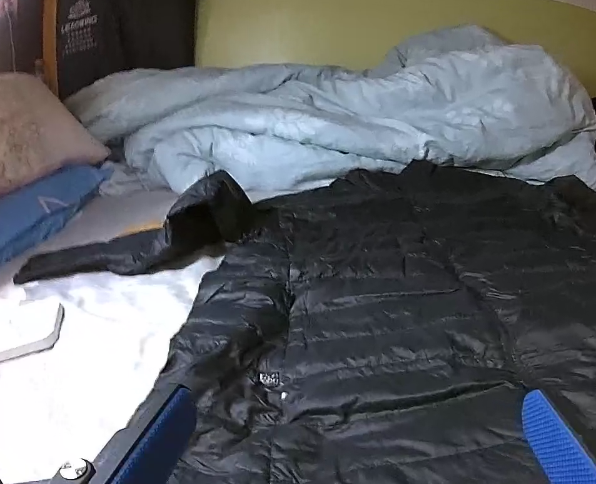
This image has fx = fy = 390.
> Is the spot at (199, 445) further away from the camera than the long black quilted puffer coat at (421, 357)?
no
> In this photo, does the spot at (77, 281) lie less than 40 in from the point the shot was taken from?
yes
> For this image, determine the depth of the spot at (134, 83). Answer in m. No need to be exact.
0.87 m
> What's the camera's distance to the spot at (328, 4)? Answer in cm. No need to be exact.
100 cm
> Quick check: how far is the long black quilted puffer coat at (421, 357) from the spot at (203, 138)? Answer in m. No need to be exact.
0.67 m
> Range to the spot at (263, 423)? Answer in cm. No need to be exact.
24 cm
